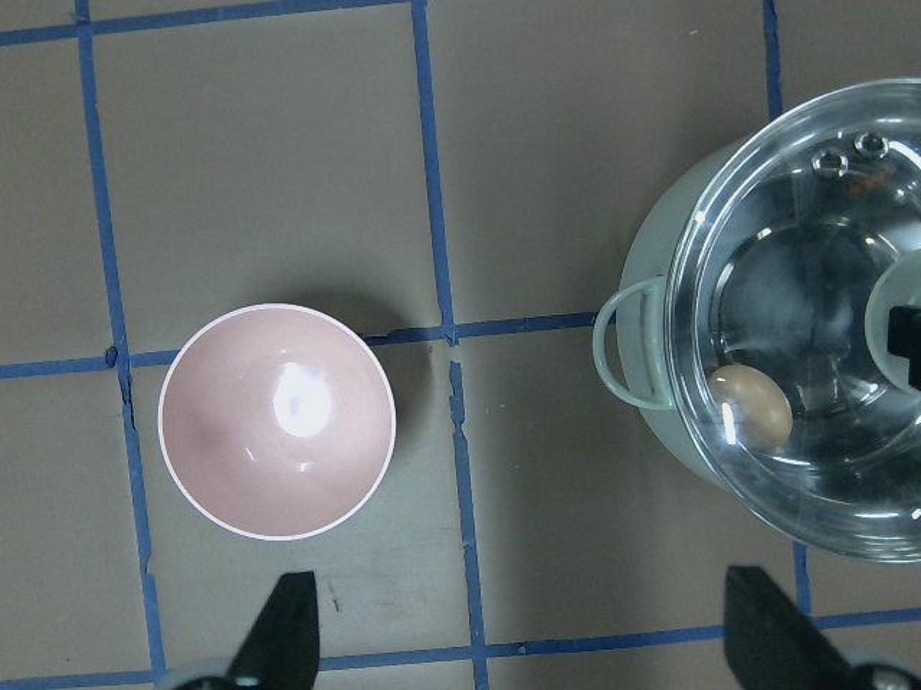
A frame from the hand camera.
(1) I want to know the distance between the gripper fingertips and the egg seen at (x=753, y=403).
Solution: approximately 0.281 m
